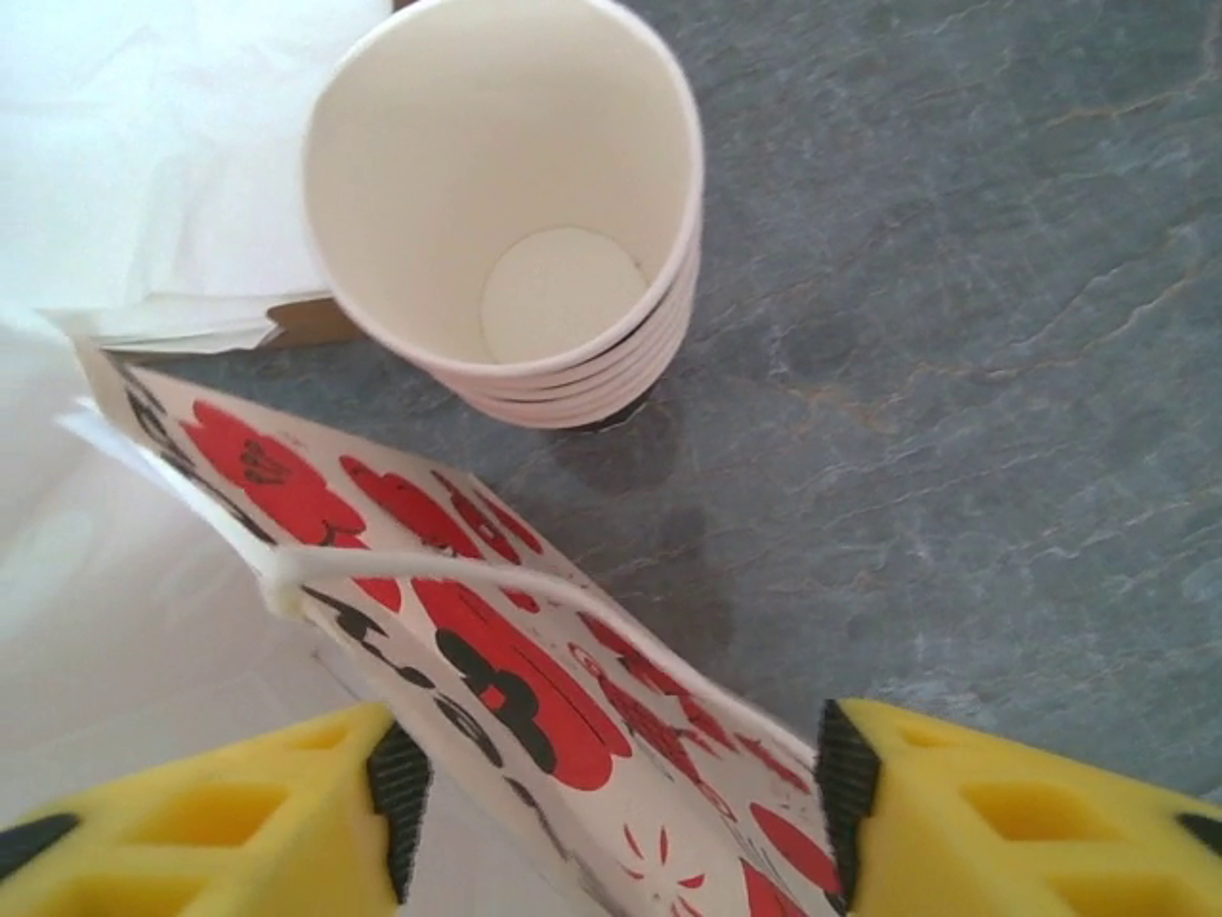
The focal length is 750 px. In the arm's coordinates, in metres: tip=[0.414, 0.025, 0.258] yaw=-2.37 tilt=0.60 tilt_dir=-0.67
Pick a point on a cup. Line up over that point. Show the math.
Cup: pixel (506, 151)
Where the gripper would land: (669, 606)
Gap right in the picture ≈ -0.039 m
Gap up in the picture ≈ 0.132 m
Picture right, in the arm's axes = (cos(yaw), sin(yaw)) = (cos(-2.37), sin(-2.37)) = (-0.717, -0.697)
Picture up, in the arm's axes = (-sin(yaw), cos(yaw)) = (0.697, -0.717)
Move = gap right × picture right + gap up × picture up = -0.039 × (-0.717, -0.697) + 0.132 × (0.697, -0.717) = (0.120, -0.067) m
Target = tip + move = (0.414, 0.025) + (0.120, -0.067) = (0.534, -0.042) m
Length of the move = √(0.120² + (-0.067)²) = 0.137 m
Already lined up (within 0.02 m)? 0.137 ≥ 0.02, so no
